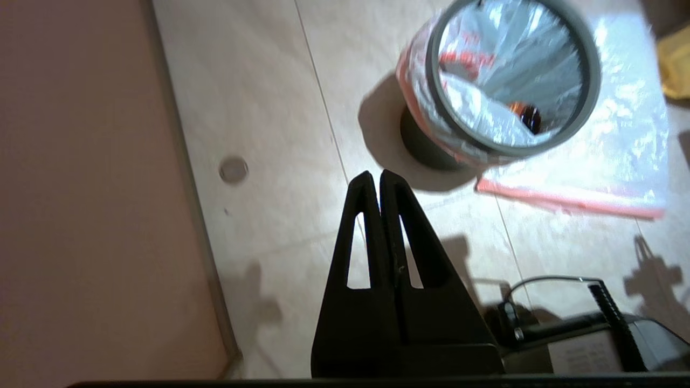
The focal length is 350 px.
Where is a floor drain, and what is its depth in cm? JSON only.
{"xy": [233, 170], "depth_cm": 73.2}
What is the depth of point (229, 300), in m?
0.690
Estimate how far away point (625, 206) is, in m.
0.752
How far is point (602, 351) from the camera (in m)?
0.455
